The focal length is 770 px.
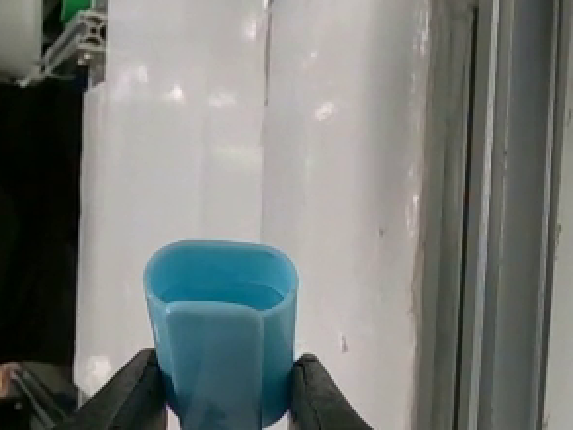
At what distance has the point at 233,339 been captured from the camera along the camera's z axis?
0.114 m

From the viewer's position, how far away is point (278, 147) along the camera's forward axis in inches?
15.96

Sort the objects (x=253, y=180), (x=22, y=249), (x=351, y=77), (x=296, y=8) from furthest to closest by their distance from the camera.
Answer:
(x=22, y=249) > (x=253, y=180) > (x=296, y=8) > (x=351, y=77)

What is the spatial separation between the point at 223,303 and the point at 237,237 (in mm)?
340

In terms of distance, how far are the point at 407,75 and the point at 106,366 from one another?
0.493 meters

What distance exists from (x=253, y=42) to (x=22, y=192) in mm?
570

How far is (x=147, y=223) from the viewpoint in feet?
2.002

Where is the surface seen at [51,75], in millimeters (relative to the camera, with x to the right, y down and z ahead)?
(-278, -164, 909)

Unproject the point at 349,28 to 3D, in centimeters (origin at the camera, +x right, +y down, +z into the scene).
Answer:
(2.7, -8.2, 34.6)

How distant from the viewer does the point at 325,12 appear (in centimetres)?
36.6

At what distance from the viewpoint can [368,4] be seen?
1.094 ft

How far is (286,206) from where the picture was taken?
0.392m

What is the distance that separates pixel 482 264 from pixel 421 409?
61 millimetres

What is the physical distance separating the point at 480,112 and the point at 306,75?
120 mm

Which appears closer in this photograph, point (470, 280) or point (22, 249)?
point (470, 280)

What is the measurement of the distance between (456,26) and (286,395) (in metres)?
0.202

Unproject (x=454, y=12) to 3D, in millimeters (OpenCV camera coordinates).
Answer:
(62, -75, 294)

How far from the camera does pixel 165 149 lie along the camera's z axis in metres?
0.577

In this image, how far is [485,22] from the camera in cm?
28.4

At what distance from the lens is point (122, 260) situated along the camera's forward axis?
26.38 inches

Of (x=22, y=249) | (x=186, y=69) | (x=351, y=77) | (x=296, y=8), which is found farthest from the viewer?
(x=22, y=249)

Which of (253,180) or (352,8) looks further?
(253,180)

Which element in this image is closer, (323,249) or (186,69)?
(323,249)
